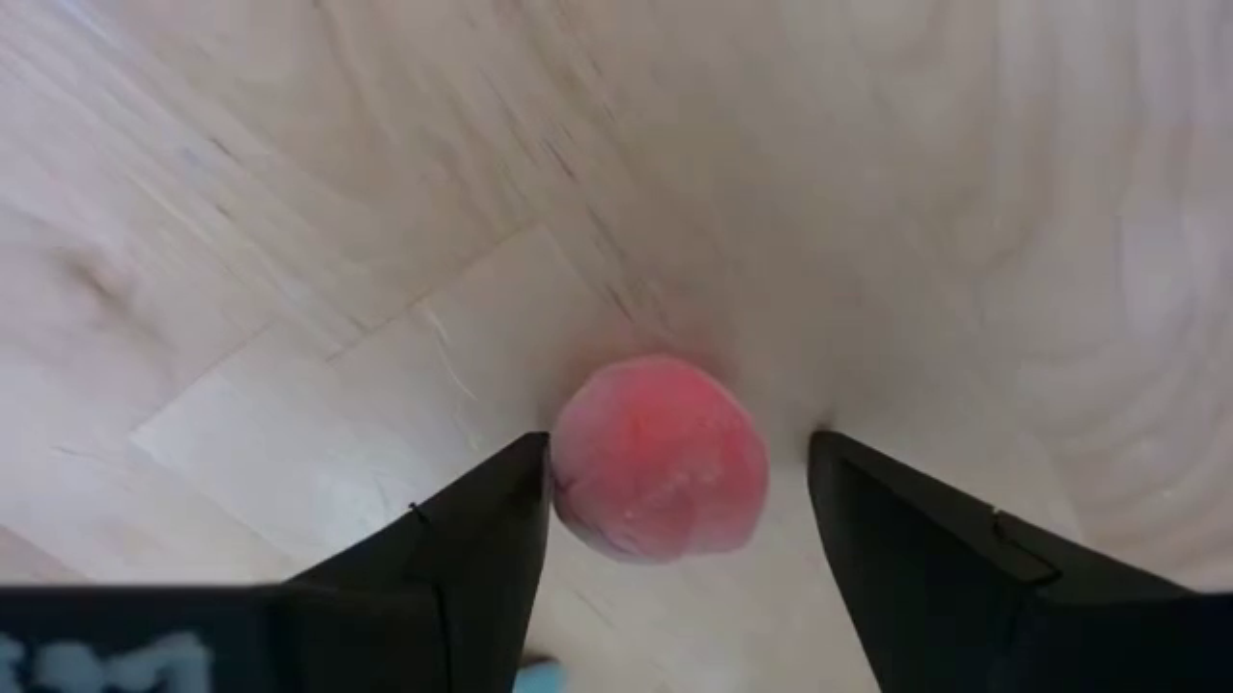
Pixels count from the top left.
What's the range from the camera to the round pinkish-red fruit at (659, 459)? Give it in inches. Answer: From the viewpoint of this photo, the round pinkish-red fruit at (659, 459) is 3.6 in away.
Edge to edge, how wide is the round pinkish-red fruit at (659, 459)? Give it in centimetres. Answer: The physical width of the round pinkish-red fruit at (659, 459) comes out to 3.4 cm.
